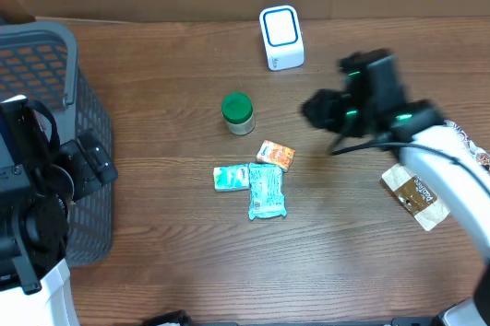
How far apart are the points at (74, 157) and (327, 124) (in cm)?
37.0
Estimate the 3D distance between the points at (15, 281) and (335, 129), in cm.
49.3
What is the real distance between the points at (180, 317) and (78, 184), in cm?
30.4
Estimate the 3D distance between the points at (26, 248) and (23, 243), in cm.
0.4
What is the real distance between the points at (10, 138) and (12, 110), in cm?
2.6
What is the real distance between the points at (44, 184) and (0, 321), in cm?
12.0
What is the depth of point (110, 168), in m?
0.522
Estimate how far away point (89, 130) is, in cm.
51.0
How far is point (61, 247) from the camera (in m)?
0.365
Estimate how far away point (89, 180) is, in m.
0.497
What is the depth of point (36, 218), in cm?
32.8
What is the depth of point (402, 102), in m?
0.596
